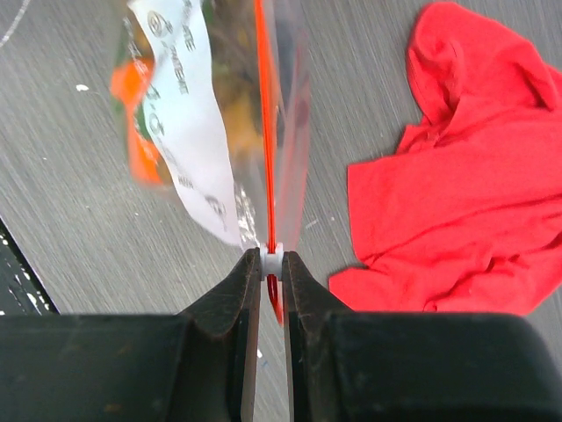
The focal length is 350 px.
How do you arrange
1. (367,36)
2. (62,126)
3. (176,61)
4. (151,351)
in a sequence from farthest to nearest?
(367,36) > (62,126) > (176,61) > (151,351)

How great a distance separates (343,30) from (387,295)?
29.1cm

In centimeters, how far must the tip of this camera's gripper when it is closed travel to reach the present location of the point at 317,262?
24.4

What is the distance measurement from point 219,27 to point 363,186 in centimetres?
25.4

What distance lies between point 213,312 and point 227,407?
2.2 centimetres

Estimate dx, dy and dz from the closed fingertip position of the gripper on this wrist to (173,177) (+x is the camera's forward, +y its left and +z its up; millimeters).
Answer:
(32, 52, 38)

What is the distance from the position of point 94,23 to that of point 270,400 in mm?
426

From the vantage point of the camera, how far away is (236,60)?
0.172 meters

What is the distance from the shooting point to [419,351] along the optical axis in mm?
32

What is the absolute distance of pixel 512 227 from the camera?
406 mm

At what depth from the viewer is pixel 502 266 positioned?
412 millimetres

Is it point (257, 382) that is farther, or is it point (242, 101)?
point (257, 382)

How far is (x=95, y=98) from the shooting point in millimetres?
314

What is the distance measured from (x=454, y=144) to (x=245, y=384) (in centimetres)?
36.4

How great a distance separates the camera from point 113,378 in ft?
0.101

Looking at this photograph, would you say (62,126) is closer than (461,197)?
Yes

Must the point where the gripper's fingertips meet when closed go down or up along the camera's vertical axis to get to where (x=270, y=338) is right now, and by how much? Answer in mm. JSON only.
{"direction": "down", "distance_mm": 121}

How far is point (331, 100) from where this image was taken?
365mm

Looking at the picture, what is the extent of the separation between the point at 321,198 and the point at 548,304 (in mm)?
370

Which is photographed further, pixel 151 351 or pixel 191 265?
pixel 191 265

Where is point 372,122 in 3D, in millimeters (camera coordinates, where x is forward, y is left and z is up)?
(379, -106, 101)

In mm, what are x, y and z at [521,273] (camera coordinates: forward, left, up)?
(416, -298, -72)

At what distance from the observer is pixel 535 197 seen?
1.296ft

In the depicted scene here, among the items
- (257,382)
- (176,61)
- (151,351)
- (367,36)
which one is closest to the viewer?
(151,351)

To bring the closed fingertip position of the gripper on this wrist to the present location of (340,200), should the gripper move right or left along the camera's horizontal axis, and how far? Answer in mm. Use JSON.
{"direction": "right", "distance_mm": 73}

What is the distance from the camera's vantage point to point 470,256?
15.89 inches

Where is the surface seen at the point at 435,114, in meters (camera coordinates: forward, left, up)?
(0.384, -0.179, 0.112)
